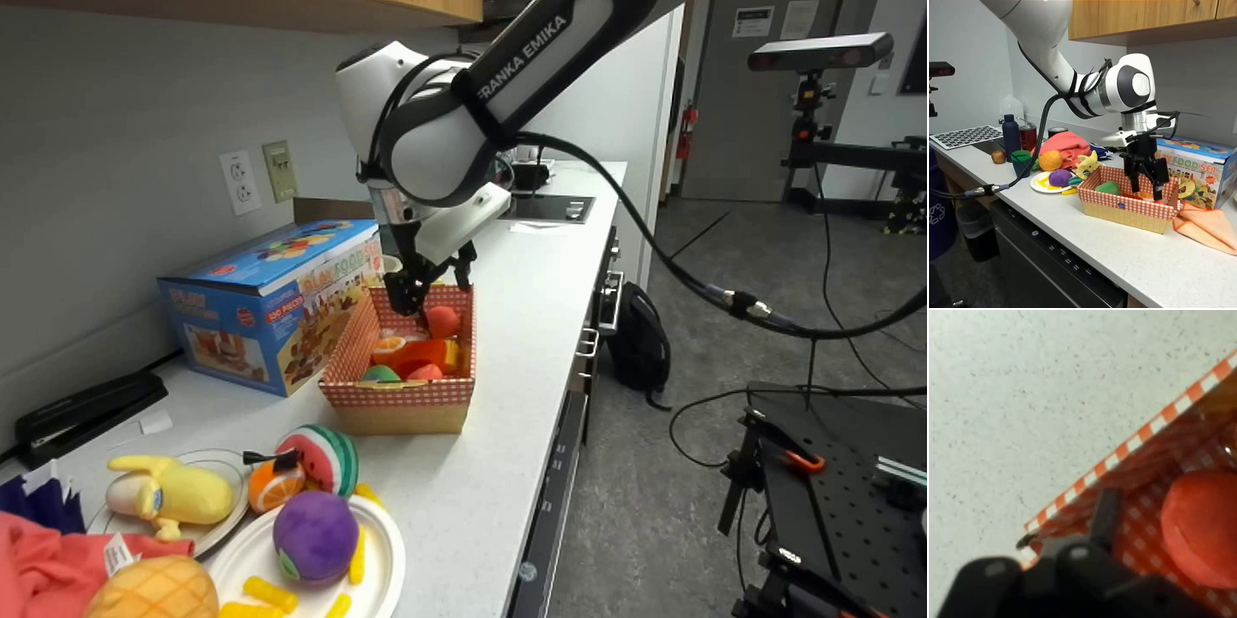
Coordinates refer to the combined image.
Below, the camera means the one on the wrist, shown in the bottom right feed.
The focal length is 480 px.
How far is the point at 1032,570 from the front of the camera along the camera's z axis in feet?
0.401

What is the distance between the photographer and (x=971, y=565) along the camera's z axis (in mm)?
115

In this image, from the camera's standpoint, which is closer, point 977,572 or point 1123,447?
point 977,572

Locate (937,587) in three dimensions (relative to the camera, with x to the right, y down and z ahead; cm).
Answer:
(-10.3, 8.9, 37.3)

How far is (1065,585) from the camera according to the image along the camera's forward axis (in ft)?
0.370

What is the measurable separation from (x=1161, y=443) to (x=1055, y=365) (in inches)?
4.71

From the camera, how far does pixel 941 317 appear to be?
286 millimetres

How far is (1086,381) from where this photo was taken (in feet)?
0.863

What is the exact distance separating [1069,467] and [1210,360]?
0.105 m

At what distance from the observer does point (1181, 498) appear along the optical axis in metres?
0.195

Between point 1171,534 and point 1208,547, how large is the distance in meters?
0.016

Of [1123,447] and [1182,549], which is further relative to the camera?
[1182,549]

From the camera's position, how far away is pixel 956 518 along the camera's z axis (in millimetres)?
340

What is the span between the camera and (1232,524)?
0.187 m

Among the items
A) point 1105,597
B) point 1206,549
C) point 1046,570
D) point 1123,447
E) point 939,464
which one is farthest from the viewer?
point 939,464

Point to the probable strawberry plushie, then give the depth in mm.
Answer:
(1221, 530), 186 mm

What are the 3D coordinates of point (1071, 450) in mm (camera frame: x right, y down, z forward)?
(-6, -8, 283)

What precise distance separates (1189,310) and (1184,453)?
7.0cm
